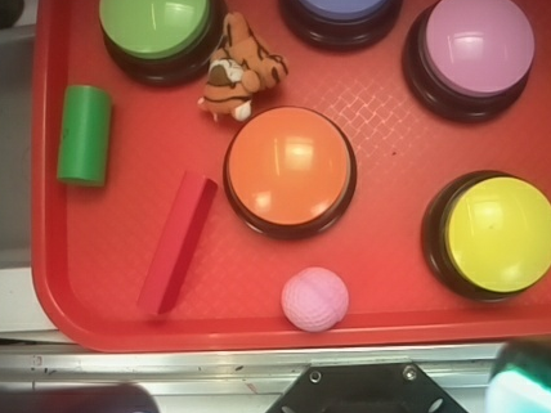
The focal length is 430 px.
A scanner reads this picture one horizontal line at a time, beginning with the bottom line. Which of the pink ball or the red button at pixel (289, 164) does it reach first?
the pink ball
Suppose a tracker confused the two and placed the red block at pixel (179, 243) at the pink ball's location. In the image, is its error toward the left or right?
right
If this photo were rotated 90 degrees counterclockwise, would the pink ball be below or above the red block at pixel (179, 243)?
above
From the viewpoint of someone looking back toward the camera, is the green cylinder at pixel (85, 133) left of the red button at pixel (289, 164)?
no
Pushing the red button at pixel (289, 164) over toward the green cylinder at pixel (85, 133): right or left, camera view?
left
